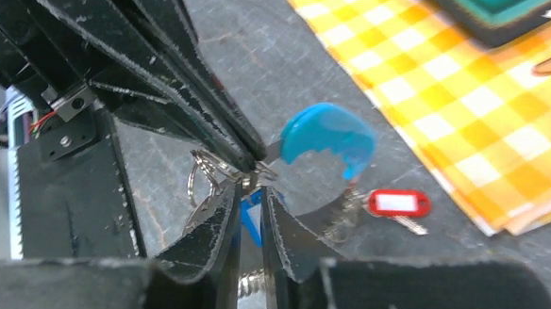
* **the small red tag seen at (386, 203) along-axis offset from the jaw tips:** 7.3cm.
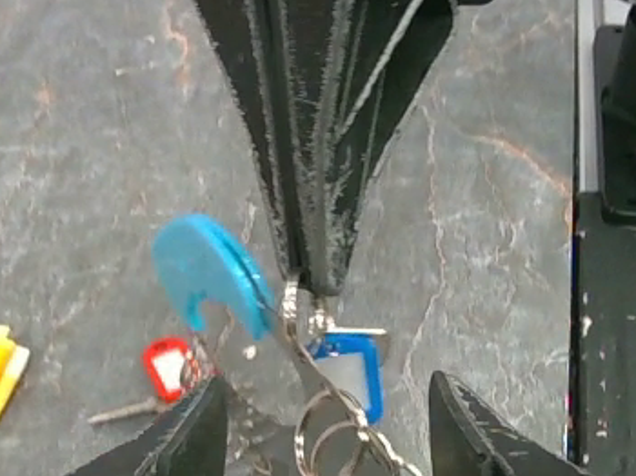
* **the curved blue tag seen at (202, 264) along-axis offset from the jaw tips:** 4.8cm.
